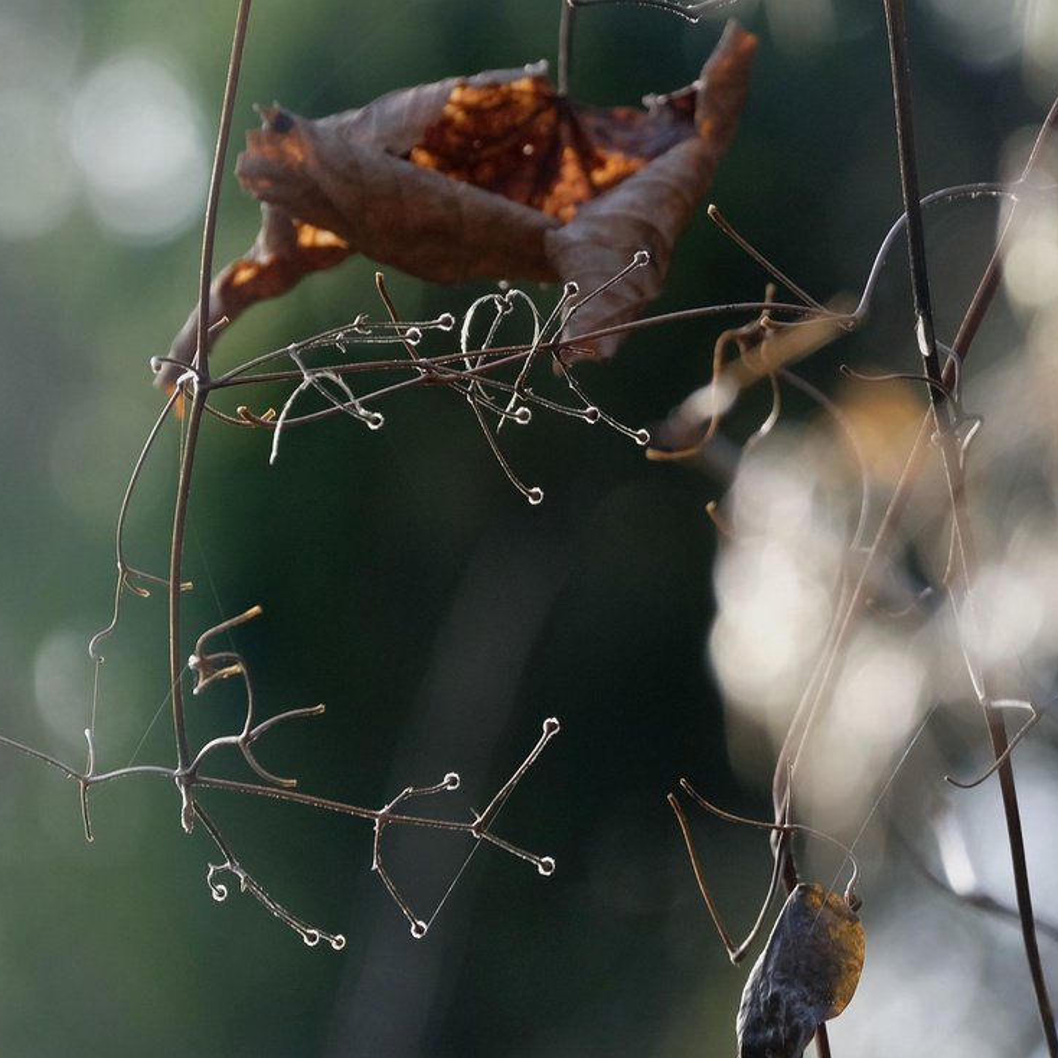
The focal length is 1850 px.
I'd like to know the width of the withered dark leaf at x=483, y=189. approximately 44 millimeters
